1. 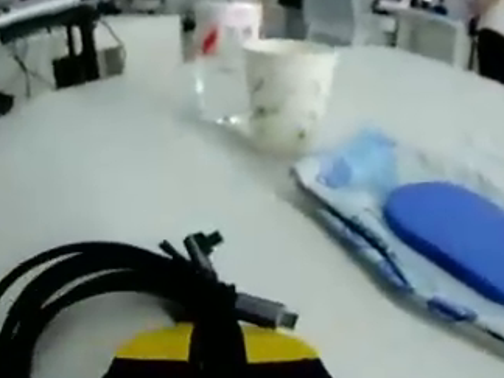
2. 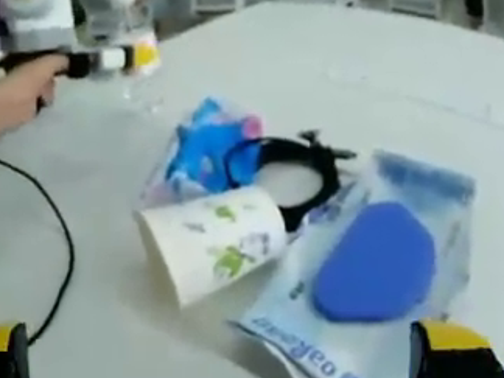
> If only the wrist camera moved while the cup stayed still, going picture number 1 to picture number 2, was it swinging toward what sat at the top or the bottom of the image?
the top
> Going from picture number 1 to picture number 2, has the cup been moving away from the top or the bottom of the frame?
the top
